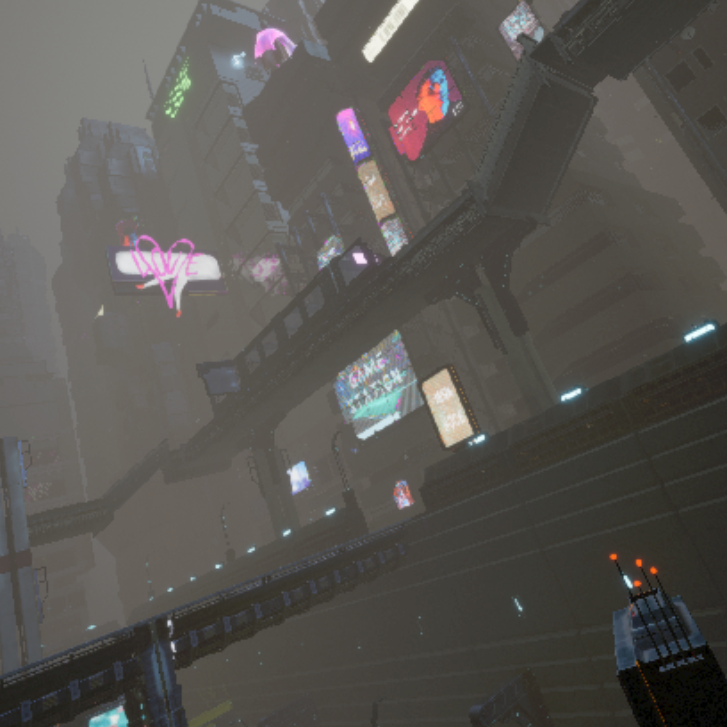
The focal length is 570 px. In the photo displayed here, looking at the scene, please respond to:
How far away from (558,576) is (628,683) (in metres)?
17.5

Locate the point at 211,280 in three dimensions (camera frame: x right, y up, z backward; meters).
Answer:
(-19.44, 11.03, -73.58)

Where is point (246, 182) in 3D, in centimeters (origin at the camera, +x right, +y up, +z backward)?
(-1454, 2295, -7017)

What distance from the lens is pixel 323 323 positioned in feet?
115

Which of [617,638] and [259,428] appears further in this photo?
[259,428]

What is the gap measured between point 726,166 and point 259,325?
2089 inches

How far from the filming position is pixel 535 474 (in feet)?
78.1

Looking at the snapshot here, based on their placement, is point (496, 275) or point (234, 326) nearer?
point (496, 275)

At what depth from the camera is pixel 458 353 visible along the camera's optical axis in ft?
152

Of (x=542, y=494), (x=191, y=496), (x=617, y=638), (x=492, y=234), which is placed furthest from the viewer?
(x=191, y=496)

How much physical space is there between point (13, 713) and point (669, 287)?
35472 mm

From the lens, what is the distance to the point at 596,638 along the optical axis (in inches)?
887

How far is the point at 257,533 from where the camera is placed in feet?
238

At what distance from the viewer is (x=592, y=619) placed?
74.8ft

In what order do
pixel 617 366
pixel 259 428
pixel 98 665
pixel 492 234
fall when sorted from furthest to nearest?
1. pixel 259 428
2. pixel 617 366
3. pixel 492 234
4. pixel 98 665

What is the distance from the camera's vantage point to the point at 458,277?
30.5m

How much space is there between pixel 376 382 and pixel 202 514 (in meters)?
47.3

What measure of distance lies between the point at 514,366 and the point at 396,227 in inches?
828

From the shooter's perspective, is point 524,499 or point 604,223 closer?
point 524,499

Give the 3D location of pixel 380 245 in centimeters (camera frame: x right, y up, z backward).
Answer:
(158, 1081, -5010)

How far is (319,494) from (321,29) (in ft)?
150

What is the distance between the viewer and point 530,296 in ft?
121

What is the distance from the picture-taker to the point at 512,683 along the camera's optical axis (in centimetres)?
2403
